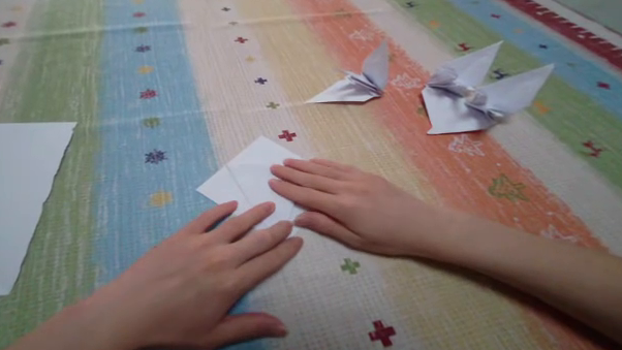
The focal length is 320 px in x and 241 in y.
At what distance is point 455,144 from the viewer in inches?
15.77

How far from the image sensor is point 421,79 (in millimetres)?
450

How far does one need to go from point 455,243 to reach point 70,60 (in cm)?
52.0

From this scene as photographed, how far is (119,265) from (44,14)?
52.5 cm

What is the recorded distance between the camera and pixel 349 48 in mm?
462

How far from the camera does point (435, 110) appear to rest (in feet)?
1.350

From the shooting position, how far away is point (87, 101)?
341 mm

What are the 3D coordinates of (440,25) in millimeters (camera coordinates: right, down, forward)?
(227, -346, 535)

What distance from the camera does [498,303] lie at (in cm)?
32.4

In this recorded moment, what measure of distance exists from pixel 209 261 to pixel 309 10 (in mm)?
533

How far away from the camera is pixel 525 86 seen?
379 mm

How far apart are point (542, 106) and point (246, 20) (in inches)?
18.08

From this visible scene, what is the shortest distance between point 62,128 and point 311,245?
309mm

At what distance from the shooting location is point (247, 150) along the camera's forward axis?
0.345 meters

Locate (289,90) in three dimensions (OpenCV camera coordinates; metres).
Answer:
(-0.028, -0.146, 0.399)

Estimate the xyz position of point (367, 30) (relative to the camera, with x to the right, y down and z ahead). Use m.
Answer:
(0.096, -0.319, 0.498)

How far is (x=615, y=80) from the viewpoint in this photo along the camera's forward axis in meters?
0.519

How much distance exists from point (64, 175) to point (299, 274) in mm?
255
